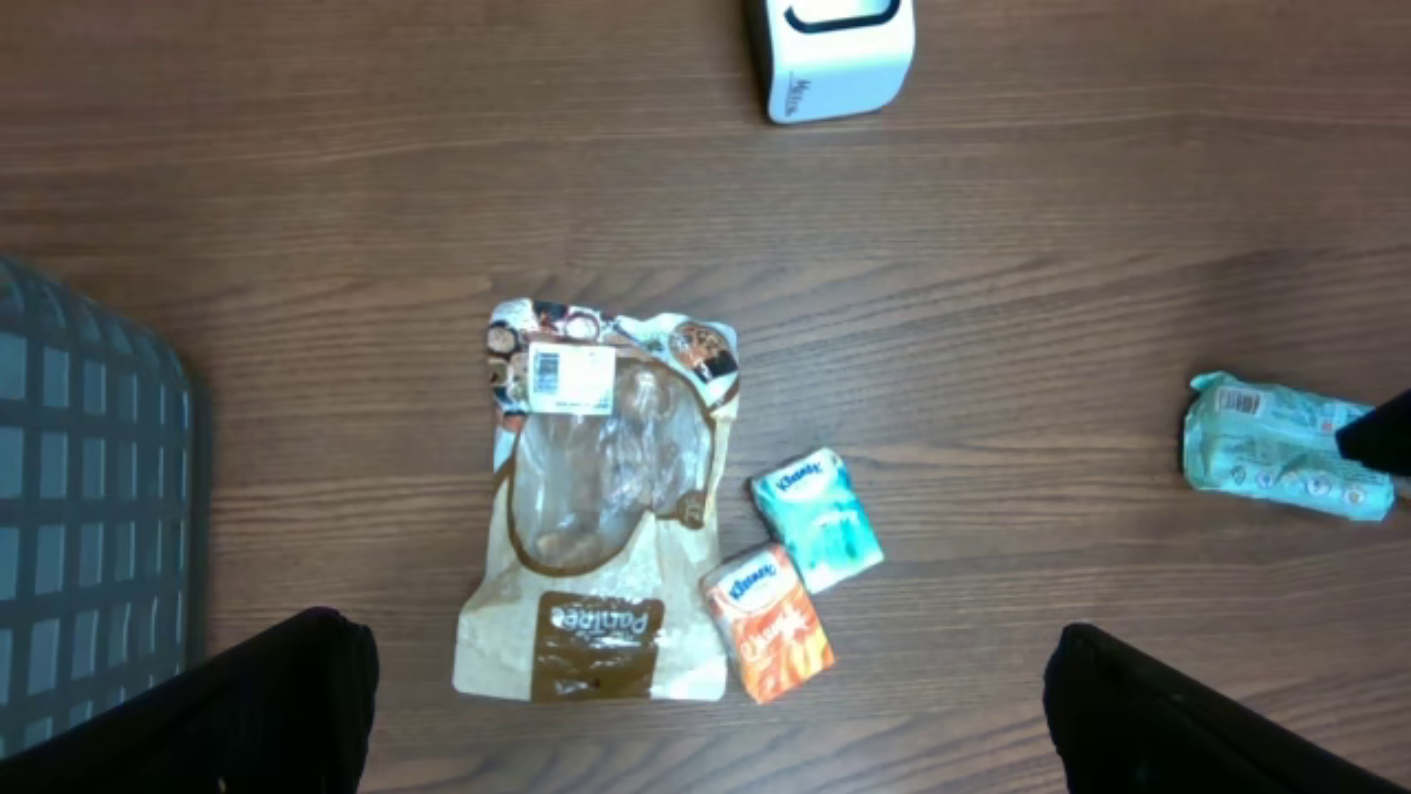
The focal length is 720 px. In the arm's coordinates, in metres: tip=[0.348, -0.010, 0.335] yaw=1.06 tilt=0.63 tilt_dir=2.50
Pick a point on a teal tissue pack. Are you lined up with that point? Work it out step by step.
Teal tissue pack: at (816, 519)
Going straight down, the gripper lands at: (654, 549)
Gap right in the picture ≈ 0.093 m
Gap up in the picture ≈ 0.016 m
Picture right, in the arm's axes = (cos(yaw), sin(yaw)) = (cos(1.06), sin(1.06)) = (0.489, 0.872)
Picture up, in the arm's axes = (-sin(yaw), cos(yaw)) = (-0.872, 0.489)
Move = gap right × picture right + gap up × picture up = 0.093 × (0.489, 0.872) + 0.016 × (-0.872, 0.489) = (0.032, 0.089) m
New position = tip + move = (0.348, -0.010) + (0.032, 0.089) = (0.380, 0.079) m
Length of the move = √(0.032² + 0.089²) = 0.095 m
Lined up (within 0.02 m)? 0.095 ≥ 0.02, so no
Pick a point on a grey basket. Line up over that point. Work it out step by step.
Grey basket: at (91, 508)
Going straight down, the gripper lands at: (654, 549)
Gap right in the picture ≈ -0.241 m
Gap up in the picture ≈ 0.019 m
Picture right, in the arm's axes = (cos(yaw), sin(yaw)) = (cos(1.06), sin(1.06)) = (0.489, 0.872)
Picture up, in the arm's axes = (-sin(yaw), cos(yaw)) = (-0.872, 0.489)
Move = gap right × picture right + gap up × picture up = -0.241 × (0.489, 0.872) + 0.019 × (-0.872, 0.489) = (-0.134, -0.201) m
New position = tip + move = (0.348, -0.010) + (-0.134, -0.201) = (0.214, -0.211) m
Length of the move = √((-0.134)² + (-0.201)²) = 0.242 m
Already lined up (within 0.02 m)? 0.242 ≥ 0.02, so no
